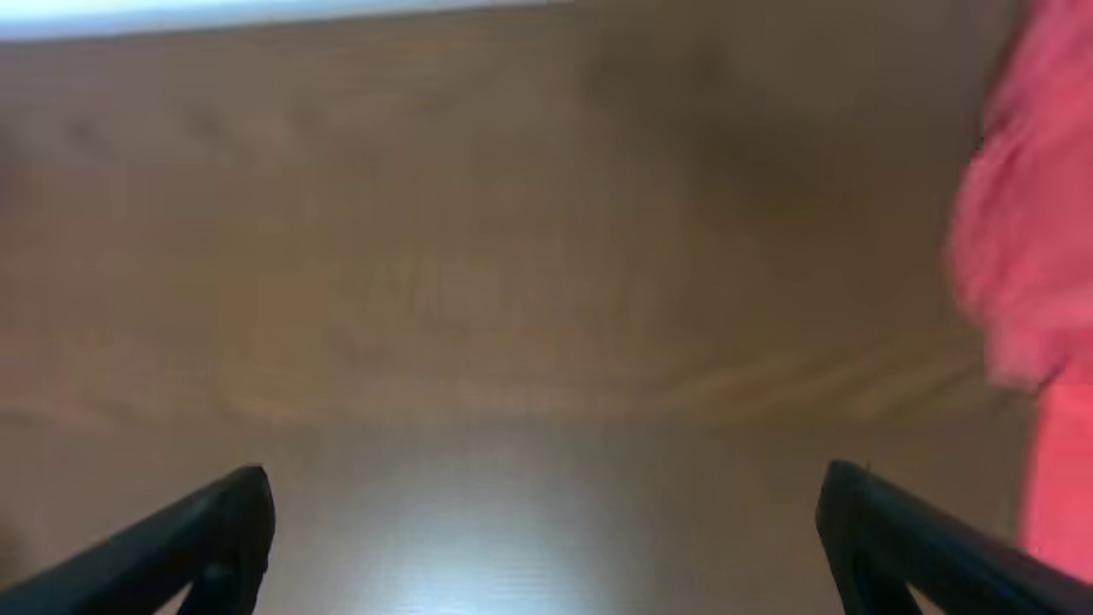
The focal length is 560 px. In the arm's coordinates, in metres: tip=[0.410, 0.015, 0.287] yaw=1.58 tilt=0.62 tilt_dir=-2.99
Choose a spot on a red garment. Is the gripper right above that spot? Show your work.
Red garment: at (1025, 257)
Where the gripper would land: (586, 434)
Error right in the picture ≈ 0.298 m
Error up in the picture ≈ 0.120 m
Picture right, in the arm's axes = (cos(yaw), sin(yaw)) = (cos(1.58), sin(1.58)) = (-0.009, 1.000)
Picture up, in the arm's axes = (-sin(yaw), cos(yaw)) = (-1.000, -0.009)
Move = error right · picture right + error up · picture up = 0.298 · (-0.009, 1.000) + 0.120 · (-1.000, -0.009) = (-0.123, 0.297) m
New position = tip + move = (0.410, 0.015) + (-0.123, 0.297) = (0.287, 0.312) m
Distance to move = √((-0.123)² + 0.297²) = 0.321 m
Lined up (within 0.02 m)? 0.321 ≥ 0.02, so no
